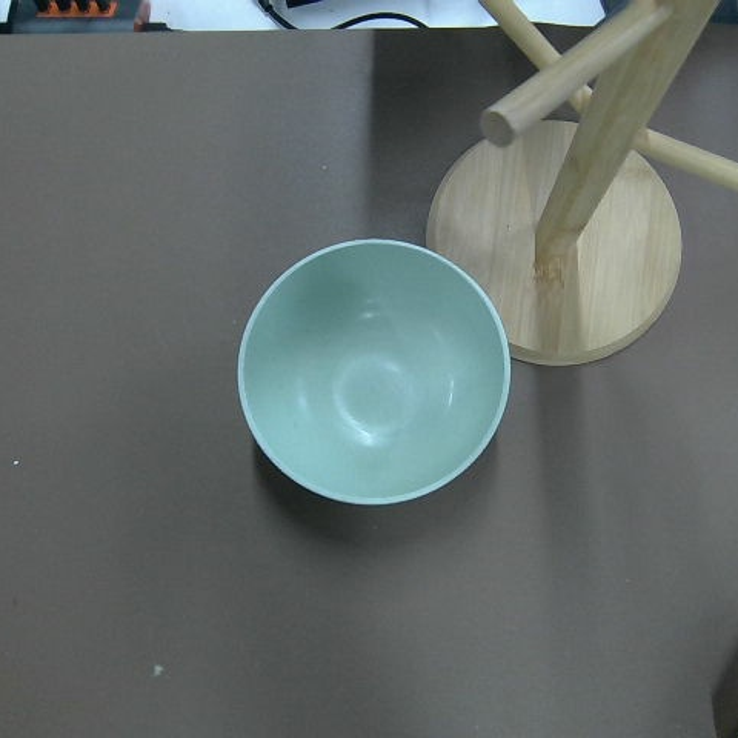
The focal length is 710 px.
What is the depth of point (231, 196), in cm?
42.9
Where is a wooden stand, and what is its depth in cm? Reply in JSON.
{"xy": [557, 219], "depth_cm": 36.6}
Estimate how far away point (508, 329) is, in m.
0.406
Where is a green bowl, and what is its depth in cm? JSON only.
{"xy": [375, 362], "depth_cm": 40.0}
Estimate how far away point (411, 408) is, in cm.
39.6
